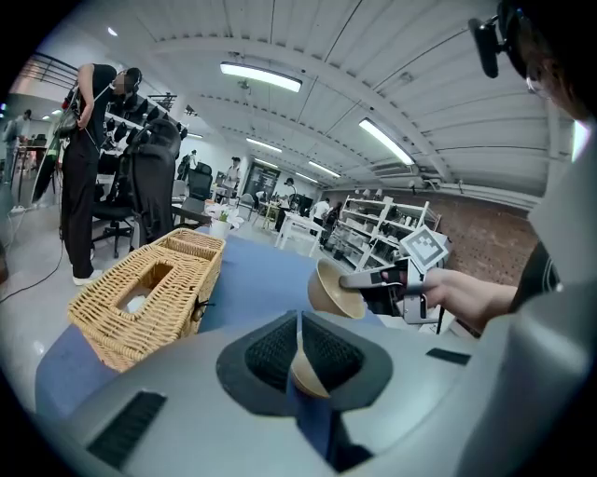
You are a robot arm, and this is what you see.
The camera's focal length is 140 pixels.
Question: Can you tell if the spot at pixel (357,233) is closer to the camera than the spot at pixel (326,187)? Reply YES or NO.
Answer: YES

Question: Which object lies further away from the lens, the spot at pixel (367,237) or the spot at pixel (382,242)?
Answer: The spot at pixel (367,237)

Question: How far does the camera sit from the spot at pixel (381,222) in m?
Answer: ~2.93 meters

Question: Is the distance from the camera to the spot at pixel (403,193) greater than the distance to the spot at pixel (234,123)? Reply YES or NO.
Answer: NO

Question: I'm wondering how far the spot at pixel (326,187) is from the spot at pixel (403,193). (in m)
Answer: ~2.77 meters

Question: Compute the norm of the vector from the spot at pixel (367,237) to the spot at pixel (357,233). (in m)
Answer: ~0.38 meters

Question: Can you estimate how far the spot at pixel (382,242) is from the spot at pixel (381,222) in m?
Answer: ~0.47 meters

